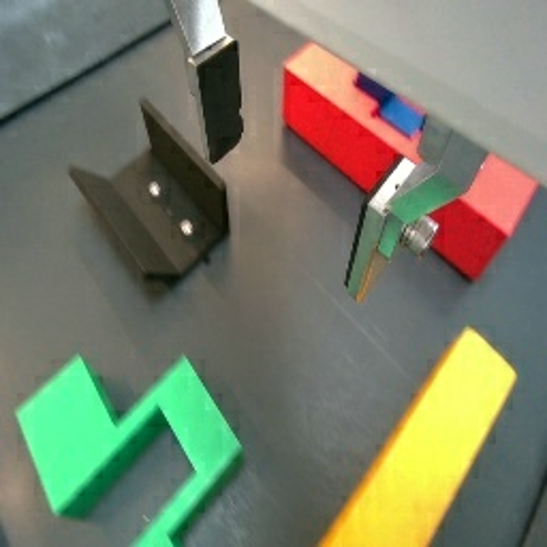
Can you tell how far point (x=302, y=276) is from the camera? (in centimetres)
It's 29.2 cm away.

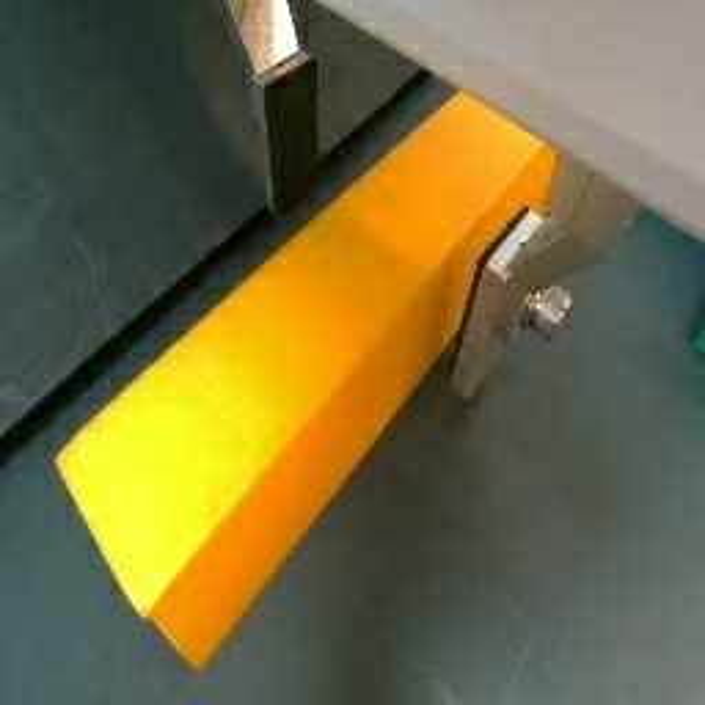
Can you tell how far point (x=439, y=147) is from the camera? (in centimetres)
It's 14.3 cm away.

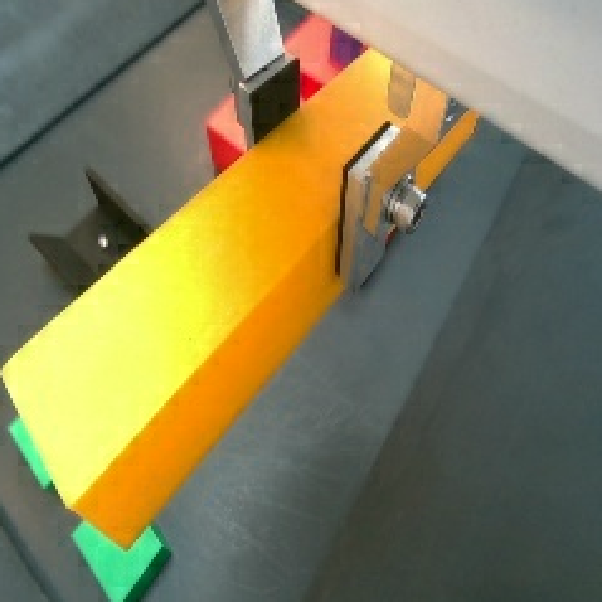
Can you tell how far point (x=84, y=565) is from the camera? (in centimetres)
It's 32.3 cm away.

